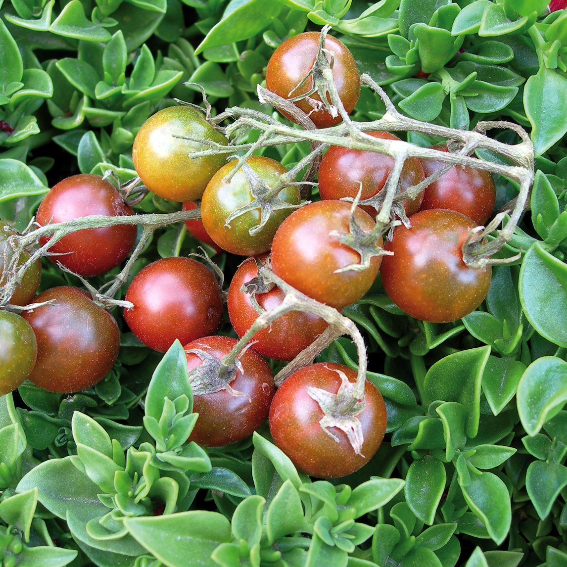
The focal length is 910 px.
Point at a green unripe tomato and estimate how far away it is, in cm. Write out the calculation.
Pixel: (175, 154)
Edge pixels: (176, 107), (176, 200)
Span in pixels = 200 - 107 = 93 px
Real span ≈ 2.6 cm
Depth = focal length × real span / span in pixels = 910 × 2.6 / 93 = 25.4 cm
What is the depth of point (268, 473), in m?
0.24
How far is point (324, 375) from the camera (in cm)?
23.3
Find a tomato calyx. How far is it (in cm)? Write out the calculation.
Pixel: (341, 410)
Edge pixels: (334, 369), (361, 454)
Span in pixels = √((361 - 334)² + (454 - 369)²) = 89 px
Real span ≈ 2.2 cm
Depth = focal length × real span / span in pixels = 910 × 2.2 / 89 = 22.5 cm
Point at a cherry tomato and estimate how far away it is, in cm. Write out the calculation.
Pixel: (309, 430)
Edge pixels: (280, 387), (368, 459)
Span in pixels = √((368 - 280)² + (459 - 387)²) = 114 px
Real span ≈ 2.9 cm
Depth = focal length × real span / span in pixels = 910 × 2.9 / 114 = 23.1 cm
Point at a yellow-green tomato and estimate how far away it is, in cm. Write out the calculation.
Pixel: (243, 197)
Edge pixels: (221, 248), (272, 159)
Span in pixels = √((272 - 221)² + (248 - 159)²) = 103 px
Real span ≈ 2.7 cm
Depth = focal length × real span / span in pixels = 910 × 2.7 / 103 = 23.9 cm
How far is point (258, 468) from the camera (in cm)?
23.9
